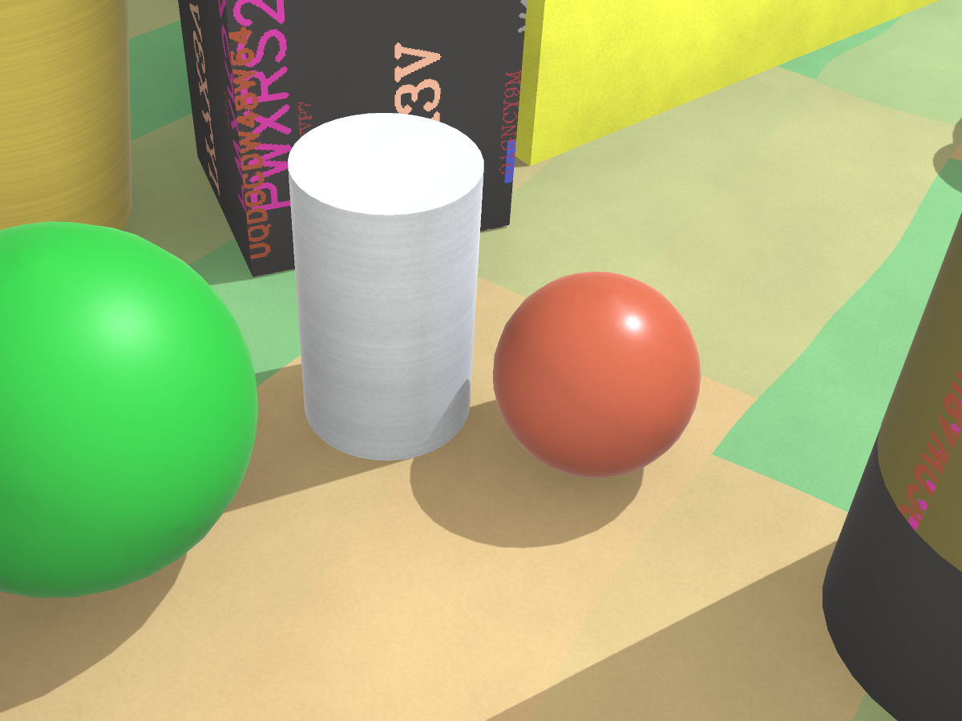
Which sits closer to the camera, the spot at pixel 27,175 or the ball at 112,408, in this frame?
ball at 112,408

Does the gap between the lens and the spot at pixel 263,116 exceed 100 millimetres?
yes

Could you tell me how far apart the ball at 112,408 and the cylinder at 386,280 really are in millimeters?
59

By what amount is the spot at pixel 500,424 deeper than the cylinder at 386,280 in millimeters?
41

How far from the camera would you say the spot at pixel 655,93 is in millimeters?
365

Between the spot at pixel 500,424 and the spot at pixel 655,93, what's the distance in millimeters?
153

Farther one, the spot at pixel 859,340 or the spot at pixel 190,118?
spot at pixel 190,118

